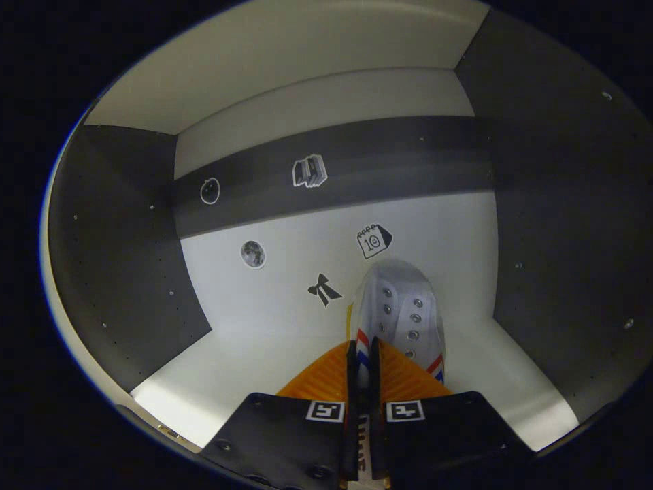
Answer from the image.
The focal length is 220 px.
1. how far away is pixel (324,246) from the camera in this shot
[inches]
Pixel (324,246) sits about 10.3 in away.
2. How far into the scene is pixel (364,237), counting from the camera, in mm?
Approximately 249 mm.
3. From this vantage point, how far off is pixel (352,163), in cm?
About 23.8 cm.
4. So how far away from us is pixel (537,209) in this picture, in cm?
Pixel (537,209) sits about 12.5 cm away.
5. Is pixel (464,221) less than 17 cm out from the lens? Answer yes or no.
no
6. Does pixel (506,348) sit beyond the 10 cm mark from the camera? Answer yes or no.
yes
